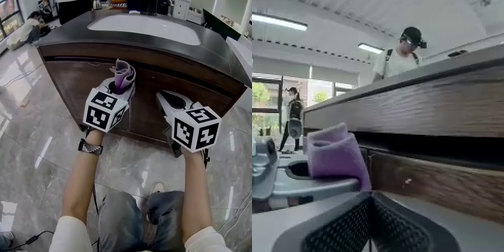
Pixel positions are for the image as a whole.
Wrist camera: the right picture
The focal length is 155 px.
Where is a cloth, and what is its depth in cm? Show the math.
Location: (335, 153)
Endpoints: (309, 172), (361, 155)
Size in pixels = √((361 − 309)² + (172 − 155)²) = 55 px
Physical size ≈ 6.1 cm
Depth = focal length × physical size / size in pixels = 155 × 6.1 / 55 = 17.2 cm
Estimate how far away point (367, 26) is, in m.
3.234
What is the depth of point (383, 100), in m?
0.194
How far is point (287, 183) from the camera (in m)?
0.145
